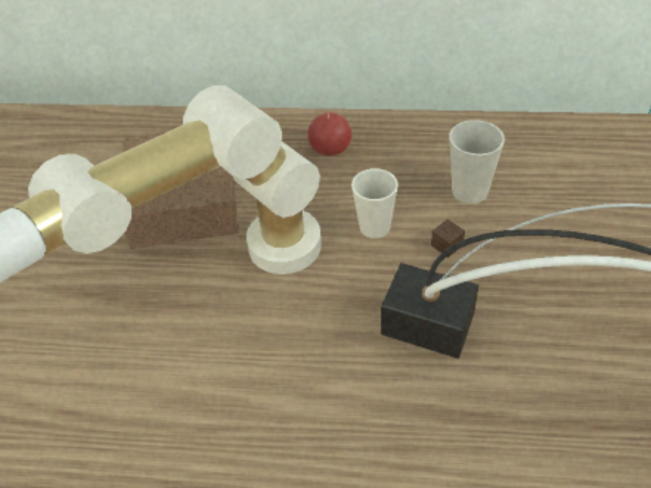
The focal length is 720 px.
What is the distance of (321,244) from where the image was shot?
1074mm

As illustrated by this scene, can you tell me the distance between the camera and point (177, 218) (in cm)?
106.4

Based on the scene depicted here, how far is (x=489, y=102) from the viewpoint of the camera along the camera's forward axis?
1575mm

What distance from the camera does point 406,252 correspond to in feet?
3.490

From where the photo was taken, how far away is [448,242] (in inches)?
40.57

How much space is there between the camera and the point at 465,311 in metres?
0.907

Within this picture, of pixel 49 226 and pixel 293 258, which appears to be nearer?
pixel 49 226

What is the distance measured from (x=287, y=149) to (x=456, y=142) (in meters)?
0.294

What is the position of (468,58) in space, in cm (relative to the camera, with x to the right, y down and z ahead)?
(30.1, -39.2, 149.4)

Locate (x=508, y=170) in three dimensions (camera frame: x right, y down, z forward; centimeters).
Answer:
(29.9, -12.1, 116.9)

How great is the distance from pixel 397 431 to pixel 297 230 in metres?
0.311

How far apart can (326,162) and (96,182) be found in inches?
18.52

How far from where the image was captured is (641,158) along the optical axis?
3.845 feet

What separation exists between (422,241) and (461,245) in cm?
27.9

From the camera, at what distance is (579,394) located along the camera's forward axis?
0.898 metres
